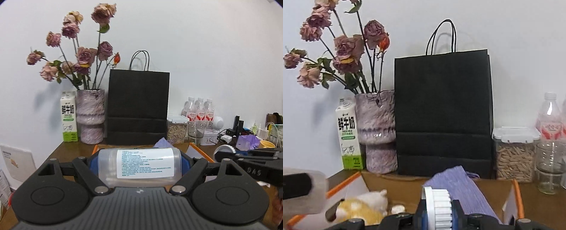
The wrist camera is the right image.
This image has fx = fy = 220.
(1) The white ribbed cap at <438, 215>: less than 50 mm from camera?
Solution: No
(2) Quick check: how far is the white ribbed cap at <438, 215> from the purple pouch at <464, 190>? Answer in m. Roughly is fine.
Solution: About 0.26 m
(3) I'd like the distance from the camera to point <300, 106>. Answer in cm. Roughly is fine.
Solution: About 90 cm
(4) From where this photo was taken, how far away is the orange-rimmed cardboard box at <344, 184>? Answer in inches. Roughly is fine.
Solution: About 16 in
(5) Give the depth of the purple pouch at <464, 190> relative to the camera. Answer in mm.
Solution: About 355 mm
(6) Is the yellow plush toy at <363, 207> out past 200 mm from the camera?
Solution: Yes
